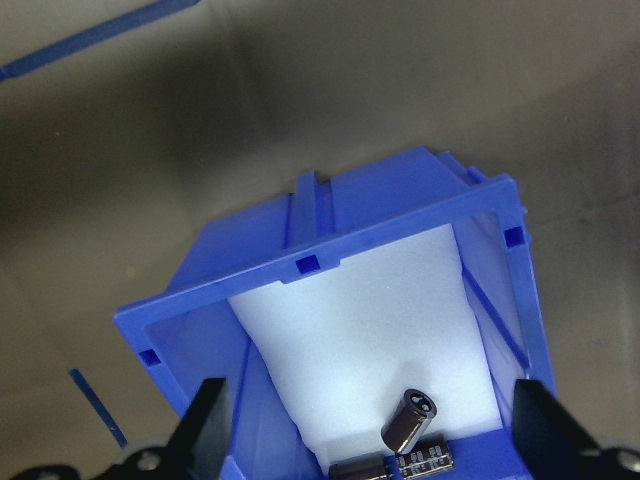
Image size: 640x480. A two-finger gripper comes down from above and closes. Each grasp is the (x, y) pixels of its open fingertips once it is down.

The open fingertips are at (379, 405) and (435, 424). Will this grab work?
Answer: Yes

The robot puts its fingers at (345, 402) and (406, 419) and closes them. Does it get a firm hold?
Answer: No

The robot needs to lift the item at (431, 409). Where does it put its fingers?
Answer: [[376, 409], [437, 423]]

